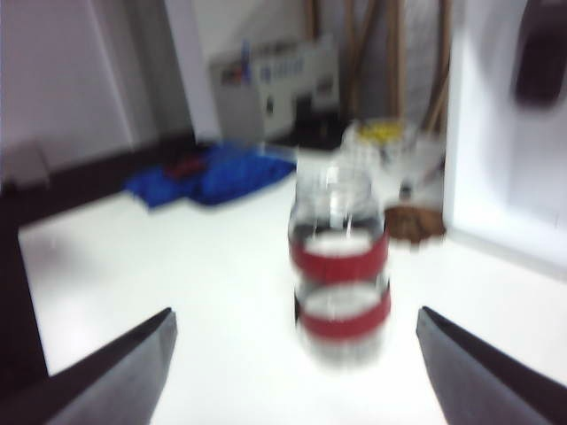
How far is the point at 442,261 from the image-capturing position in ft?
1.221

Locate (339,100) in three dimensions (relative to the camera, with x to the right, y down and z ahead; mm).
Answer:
(264, -572, 2071)

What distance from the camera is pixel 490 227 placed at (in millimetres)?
382

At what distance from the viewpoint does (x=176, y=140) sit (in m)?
3.650

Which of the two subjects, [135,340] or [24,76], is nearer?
[135,340]

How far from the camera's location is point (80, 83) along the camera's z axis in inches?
129.04

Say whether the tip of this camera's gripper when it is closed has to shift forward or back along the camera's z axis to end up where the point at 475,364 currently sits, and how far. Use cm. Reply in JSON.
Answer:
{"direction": "back", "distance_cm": 2.2}

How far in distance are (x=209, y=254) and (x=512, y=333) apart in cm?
28.9

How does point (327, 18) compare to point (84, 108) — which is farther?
point (84, 108)

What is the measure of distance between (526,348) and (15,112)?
143.81 inches

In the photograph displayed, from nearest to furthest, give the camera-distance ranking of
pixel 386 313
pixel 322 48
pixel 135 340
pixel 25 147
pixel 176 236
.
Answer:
pixel 135 340 → pixel 386 313 → pixel 176 236 → pixel 322 48 → pixel 25 147

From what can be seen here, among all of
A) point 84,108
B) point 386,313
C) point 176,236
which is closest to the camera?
point 386,313

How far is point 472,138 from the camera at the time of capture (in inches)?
14.24

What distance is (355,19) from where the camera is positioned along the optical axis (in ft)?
6.711

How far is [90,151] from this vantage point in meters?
3.476

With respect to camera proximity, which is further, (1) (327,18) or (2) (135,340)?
(1) (327,18)

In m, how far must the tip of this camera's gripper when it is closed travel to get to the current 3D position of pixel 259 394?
0.191

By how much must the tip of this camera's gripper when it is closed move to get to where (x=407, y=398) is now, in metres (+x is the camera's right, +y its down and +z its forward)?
(0.083, 0.079, 0.155)

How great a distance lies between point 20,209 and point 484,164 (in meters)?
3.008

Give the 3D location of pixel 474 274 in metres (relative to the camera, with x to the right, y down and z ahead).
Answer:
(0.160, 0.054, 0.349)

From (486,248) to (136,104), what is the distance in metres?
3.672

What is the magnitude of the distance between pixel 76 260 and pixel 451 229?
41.2 cm

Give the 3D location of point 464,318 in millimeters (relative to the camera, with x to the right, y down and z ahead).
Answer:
(133, 80, 305)

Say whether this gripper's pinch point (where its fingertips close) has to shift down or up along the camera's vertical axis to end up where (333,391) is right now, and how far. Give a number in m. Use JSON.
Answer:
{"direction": "down", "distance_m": 0.079}

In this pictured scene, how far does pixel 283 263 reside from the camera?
40.2 cm

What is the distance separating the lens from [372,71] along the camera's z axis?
2.065m

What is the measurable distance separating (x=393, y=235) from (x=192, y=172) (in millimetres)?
329
